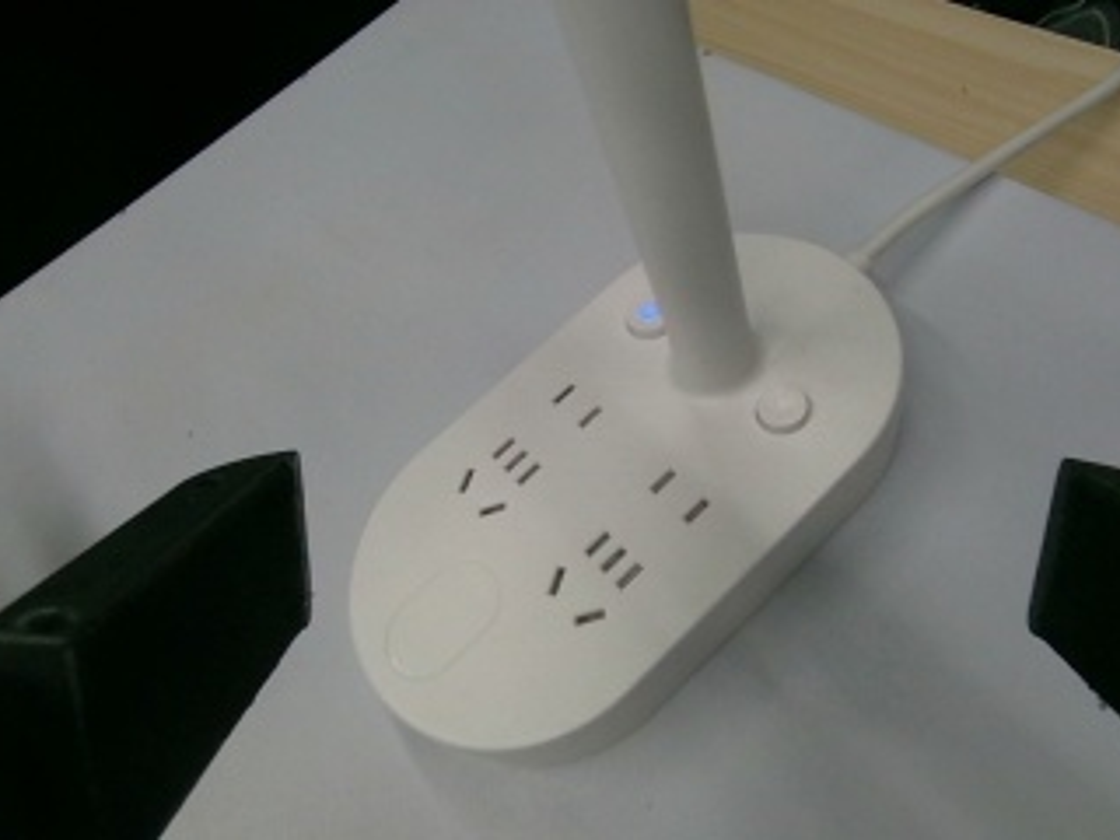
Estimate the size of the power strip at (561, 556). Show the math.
Actual size: about 17.5 cm
Edges: (401, 716), (852, 266)
Size in the image = sqrt((852 - 401)^2 + (716 - 266)^2) = 637 px
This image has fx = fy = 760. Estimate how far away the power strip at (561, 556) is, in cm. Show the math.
Distance = focal length * actual size / size in the image = 760 * 17.5 / 637 = 20.9 cm
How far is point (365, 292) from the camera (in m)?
0.323
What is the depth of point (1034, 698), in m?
0.179
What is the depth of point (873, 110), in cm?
31.9
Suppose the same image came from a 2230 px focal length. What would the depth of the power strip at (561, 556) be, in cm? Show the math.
Distance = focal length * actual size / size in the image = 2230 * 17.5 / 637 = 61.3 cm
